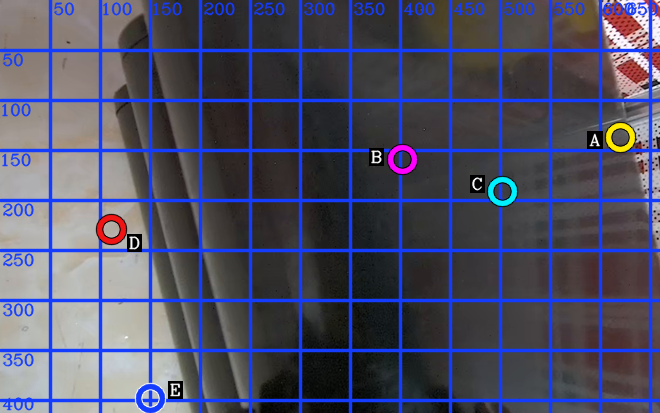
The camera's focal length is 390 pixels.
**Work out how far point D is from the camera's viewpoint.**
23 centimeters.

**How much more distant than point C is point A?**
5 centimeters.

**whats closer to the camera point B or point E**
Point B.

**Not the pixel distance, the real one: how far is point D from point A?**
26 centimeters.

